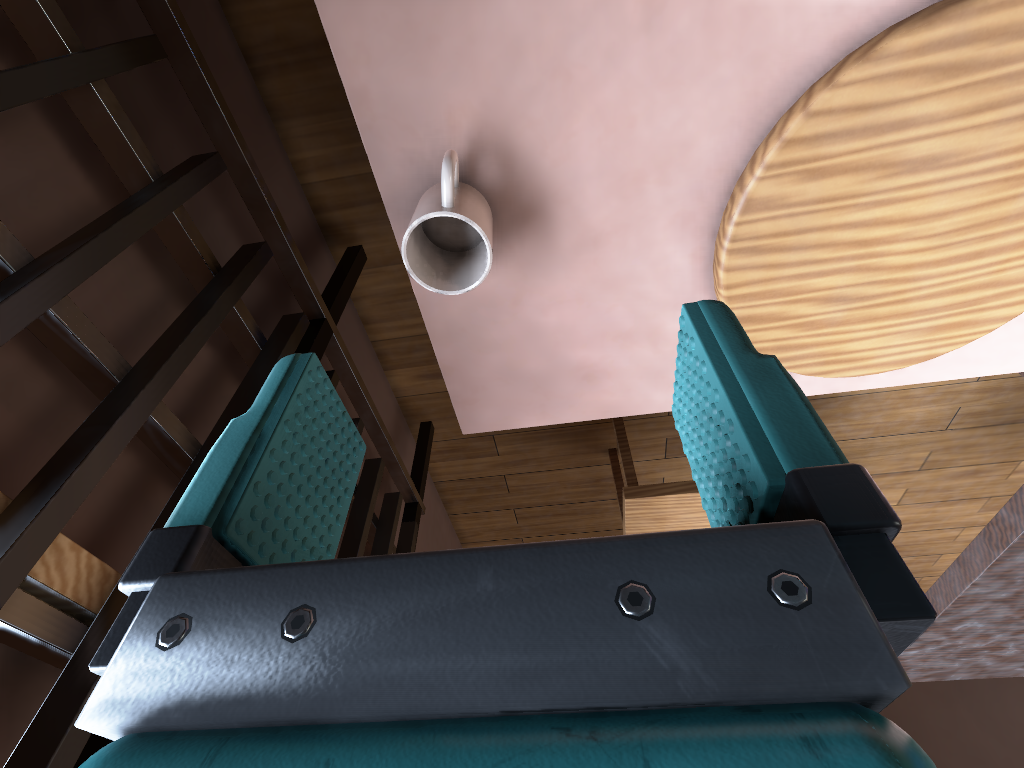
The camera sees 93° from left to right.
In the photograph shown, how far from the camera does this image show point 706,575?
5.9 centimetres

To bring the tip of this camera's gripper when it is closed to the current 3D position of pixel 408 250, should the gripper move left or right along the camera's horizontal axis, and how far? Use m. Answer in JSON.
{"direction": "left", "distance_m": 0.091}

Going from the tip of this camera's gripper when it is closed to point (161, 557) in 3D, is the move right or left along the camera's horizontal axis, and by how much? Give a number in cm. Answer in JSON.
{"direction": "left", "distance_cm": 5.6}

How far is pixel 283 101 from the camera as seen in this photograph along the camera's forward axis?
3.457 feet

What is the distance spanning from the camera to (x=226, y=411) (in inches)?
25.74

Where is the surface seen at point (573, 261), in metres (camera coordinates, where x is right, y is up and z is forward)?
(0.066, 0.131, 0.521)

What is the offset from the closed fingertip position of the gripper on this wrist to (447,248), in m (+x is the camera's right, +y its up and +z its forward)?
(-0.065, 0.141, 0.373)

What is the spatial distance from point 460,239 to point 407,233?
0.093m

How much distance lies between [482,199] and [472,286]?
0.283 feet

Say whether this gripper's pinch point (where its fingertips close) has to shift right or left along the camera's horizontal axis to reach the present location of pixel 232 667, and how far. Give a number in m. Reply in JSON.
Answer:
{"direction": "left", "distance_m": 0.033}

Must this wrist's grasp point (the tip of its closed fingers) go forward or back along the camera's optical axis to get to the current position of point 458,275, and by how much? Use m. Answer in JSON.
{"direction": "forward", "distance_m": 0.341}

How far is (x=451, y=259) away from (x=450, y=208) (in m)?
0.090

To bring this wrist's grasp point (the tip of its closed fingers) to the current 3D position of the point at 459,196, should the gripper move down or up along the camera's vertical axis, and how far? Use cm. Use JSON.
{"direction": "up", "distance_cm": 16.7}

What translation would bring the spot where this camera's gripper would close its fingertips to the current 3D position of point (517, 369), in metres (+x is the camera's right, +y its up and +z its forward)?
(0.009, 0.019, 0.491)

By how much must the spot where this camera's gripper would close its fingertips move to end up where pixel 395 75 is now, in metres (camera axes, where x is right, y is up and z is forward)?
(-0.095, 0.258, 0.275)

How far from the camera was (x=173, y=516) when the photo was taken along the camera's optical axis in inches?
3.51

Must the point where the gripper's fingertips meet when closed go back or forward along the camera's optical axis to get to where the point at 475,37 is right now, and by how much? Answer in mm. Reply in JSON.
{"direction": "forward", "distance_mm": 257}

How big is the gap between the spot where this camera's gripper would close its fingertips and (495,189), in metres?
0.387

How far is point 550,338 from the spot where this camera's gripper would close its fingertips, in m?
0.464

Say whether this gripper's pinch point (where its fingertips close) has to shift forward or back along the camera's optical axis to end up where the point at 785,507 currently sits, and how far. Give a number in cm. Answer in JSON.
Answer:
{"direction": "back", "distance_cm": 5.5}
